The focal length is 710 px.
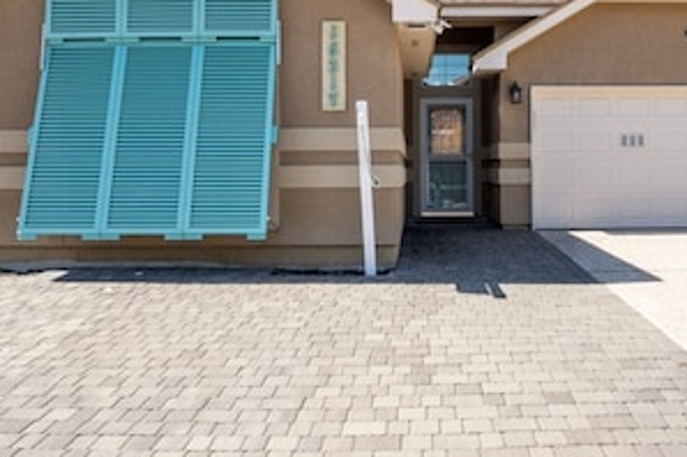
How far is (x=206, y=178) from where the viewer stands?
858 centimetres

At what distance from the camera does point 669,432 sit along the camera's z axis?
3909 millimetres

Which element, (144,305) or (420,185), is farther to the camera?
(420,185)

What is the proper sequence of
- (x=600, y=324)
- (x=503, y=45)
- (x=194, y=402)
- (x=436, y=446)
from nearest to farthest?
(x=436, y=446) < (x=194, y=402) < (x=600, y=324) < (x=503, y=45)

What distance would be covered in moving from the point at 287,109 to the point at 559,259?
404cm

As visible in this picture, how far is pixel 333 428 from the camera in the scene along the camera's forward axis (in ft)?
13.8

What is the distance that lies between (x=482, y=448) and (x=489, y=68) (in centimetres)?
932

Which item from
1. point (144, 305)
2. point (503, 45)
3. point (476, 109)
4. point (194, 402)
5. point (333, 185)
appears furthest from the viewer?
point (476, 109)

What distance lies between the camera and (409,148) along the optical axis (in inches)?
594

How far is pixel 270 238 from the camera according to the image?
9.09 metres

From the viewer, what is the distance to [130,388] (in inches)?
195

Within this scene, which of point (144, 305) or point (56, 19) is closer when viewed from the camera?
point (144, 305)

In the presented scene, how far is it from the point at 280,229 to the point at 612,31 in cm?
712

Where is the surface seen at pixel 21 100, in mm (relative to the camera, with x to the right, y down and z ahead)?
(-4064, -1662, 9395)

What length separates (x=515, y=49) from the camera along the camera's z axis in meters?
12.0

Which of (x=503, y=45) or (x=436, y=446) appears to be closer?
(x=436, y=446)

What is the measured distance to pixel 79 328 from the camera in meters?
6.49

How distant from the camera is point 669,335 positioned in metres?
5.62

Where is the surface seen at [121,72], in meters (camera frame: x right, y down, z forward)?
(-2.71, -1.94, 8.94)

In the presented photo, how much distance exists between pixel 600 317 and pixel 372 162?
3.76 meters

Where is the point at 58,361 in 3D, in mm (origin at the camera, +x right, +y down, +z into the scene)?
(-2085, 960, 5609)

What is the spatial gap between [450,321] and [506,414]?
207cm

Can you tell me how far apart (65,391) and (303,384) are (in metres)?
1.55
